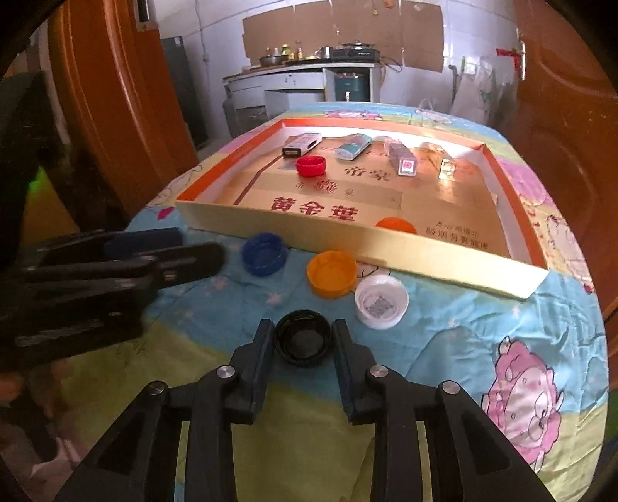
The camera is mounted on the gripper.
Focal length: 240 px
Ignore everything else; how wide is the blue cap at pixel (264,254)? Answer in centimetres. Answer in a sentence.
The blue cap at pixel (264,254) measures 3.2 centimetres across.
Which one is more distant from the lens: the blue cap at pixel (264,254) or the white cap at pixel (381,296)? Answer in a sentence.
Ranking the blue cap at pixel (264,254) and the white cap at pixel (381,296) by depth, the farther comes out as the blue cap.
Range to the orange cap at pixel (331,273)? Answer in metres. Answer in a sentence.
The range from the camera to the orange cap at pixel (331,273) is 0.146 metres.
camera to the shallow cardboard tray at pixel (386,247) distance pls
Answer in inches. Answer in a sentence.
The estimated depth of the shallow cardboard tray at pixel (386,247) from the camera is 5.4 inches.
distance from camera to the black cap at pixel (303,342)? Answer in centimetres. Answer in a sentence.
Along the camera's viewing axis, the black cap at pixel (303,342) is 12.2 centimetres out.
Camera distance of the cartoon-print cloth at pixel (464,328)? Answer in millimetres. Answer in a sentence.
The cartoon-print cloth at pixel (464,328) has a depth from the camera of 114 millimetres.
